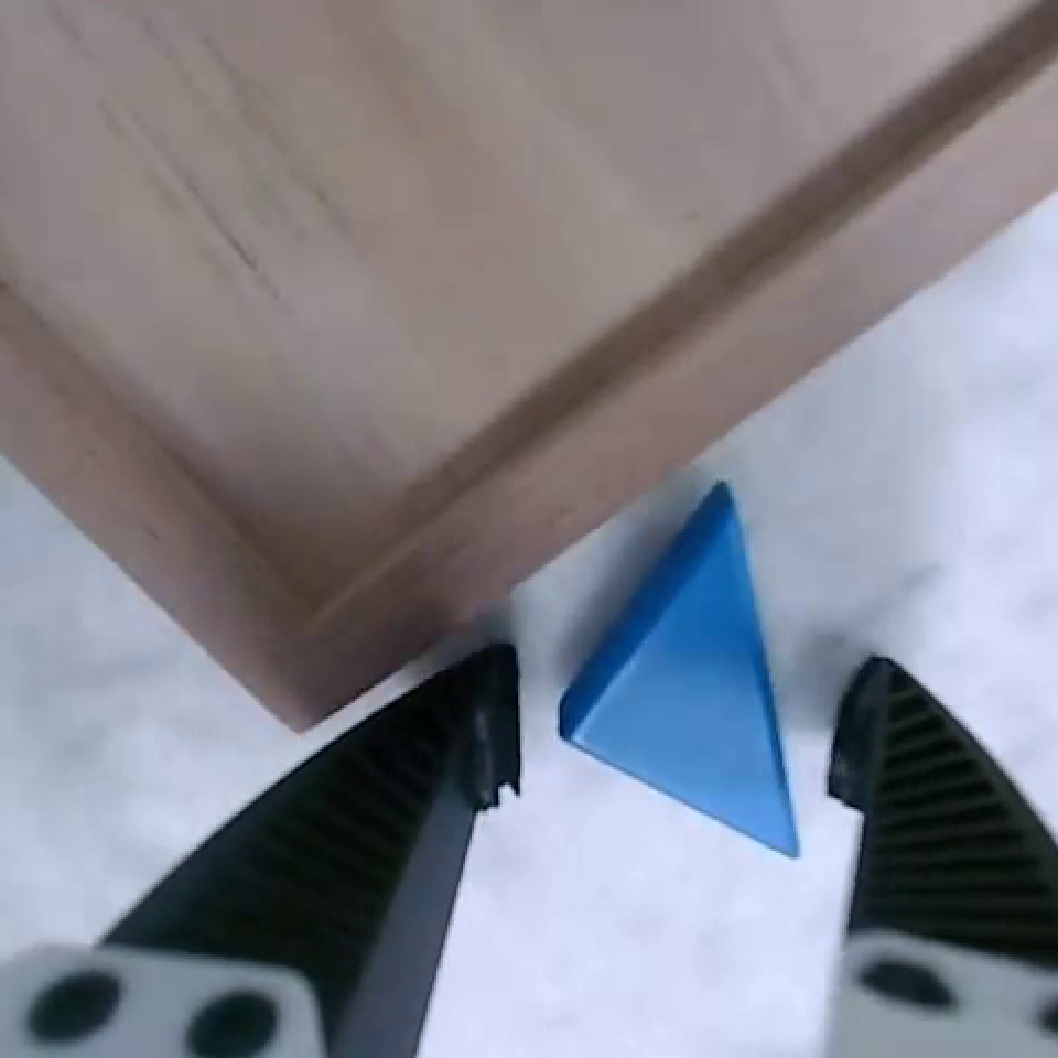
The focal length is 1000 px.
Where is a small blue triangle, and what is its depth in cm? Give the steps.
Pixel: (695, 691)
Edge pixels: (561, 704), (767, 668)
Size in pixels = √((767 - 561)² + (704 - 668)²) = 209 px
Actual size ≈ 2.5 cm
Depth = focal length × actual size / size in pixels = 1000 × 2.5 / 209 = 12.0 cm
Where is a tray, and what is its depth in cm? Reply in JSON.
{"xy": [391, 289], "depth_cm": 10.7}
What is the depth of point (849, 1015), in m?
0.071
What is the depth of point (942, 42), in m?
0.099
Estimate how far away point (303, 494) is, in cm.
11.3
